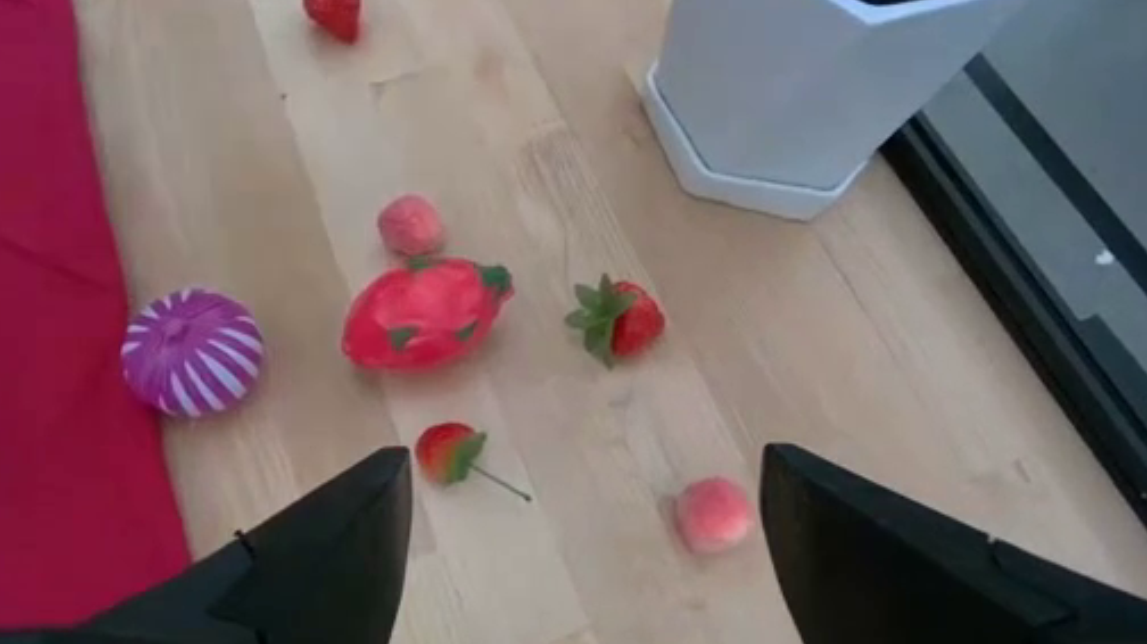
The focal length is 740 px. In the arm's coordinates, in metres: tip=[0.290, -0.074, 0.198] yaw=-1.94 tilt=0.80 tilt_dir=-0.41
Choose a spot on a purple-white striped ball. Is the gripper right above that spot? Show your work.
Purple-white striped ball: at (194, 349)
Going straight down, the gripper lands at: (519, 617)
Error right in the picture ≈ -0.132 m
Error up in the picture ≈ 0.096 m
Picture right, in the arm's axes = (cos(yaw), sin(yaw)) = (cos(-1.94), sin(-1.94)) = (-0.361, -0.933)
Picture up, in the arm's axes = (-sin(yaw), cos(yaw)) = (0.933, -0.361)
Move = error right · picture right + error up · picture up = -0.132 · (-0.361, -0.933) + 0.096 · (0.933, -0.361) = (0.137, 0.089) m
Target = tip + move = (0.290, -0.074) + (0.137, 0.089) = (0.427, 0.015) m
Distance to move = √(0.137² + 0.089²) = 0.163 m
Lined up (within 0.02 m)? 0.163 ≥ 0.02, so no
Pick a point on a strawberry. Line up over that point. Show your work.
Strawberry: at (617, 315)
Going straight down, the gripper lands at: (519, 617)
Error right in the picture ≈ 0.043 m
Error up in the picture ≈ 0.125 m
Picture right, in the arm's axes = (cos(yaw), sin(yaw)) = (cos(-1.94), sin(-1.94)) = (-0.361, -0.933)
Picture up, in the arm's axes = (-sin(yaw), cos(yaw)) = (0.933, -0.361)
Move = error right · picture right + error up · picture up = 0.043 · (-0.361, -0.933) + 0.125 · (0.933, -0.361) = (0.101, -0.085) m
Target = tip + move = (0.290, -0.074) + (0.101, -0.085) = (0.391, -0.159) m
Distance to move = √(0.101² + (-0.085)²) = 0.132 m
Already lined up (within 0.02 m)? 0.132 ≥ 0.02, so no
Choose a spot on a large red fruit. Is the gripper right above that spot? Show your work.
Large red fruit: at (426, 310)
Going straight down, the gripper lands at: (519, 617)
Error right in the picture ≈ -0.039 m
Error up in the picture ≈ 0.116 m
Picture right, in the arm's axes = (cos(yaw), sin(yaw)) = (cos(-1.94), sin(-1.94)) = (-0.361, -0.933)
Picture up, in the arm's axes = (-sin(yaw), cos(yaw)) = (0.933, -0.361)
Move = error right · picture right + error up · picture up = -0.039 · (-0.361, -0.933) + 0.116 · (0.933, -0.361) = (0.122, -0.005) m
Target = tip + move = (0.290, -0.074) + (0.122, -0.005) = (0.412, -0.079) m
Distance to move = √(0.122² + (-0.005)²) = 0.122 m
Lined up (within 0.02 m)? 0.122 ≥ 0.02, so no
